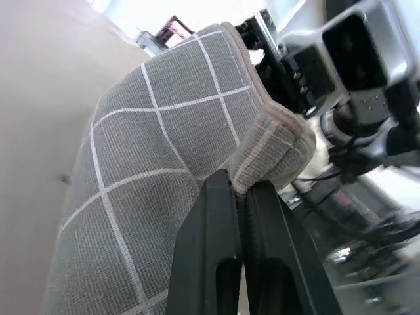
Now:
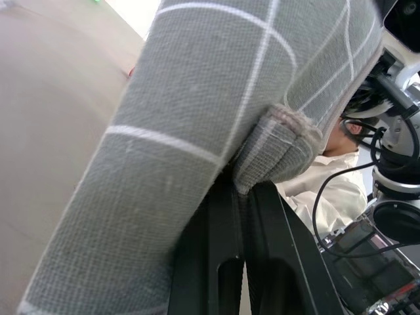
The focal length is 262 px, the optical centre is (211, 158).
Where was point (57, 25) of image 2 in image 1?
out of view
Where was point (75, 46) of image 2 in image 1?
out of view
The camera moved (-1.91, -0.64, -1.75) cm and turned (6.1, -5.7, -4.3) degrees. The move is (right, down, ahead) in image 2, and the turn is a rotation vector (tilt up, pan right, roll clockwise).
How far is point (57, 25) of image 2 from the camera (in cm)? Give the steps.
Match in image 1: out of view, so can't triangulate
Depth ≈ 28.5 cm
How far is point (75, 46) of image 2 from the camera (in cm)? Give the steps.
Match in image 1: out of view, so can't triangulate
Depth ≈ 27.8 cm
